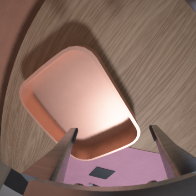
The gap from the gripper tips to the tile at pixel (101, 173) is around 13 inches.
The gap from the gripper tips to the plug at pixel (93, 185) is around 16 inches.
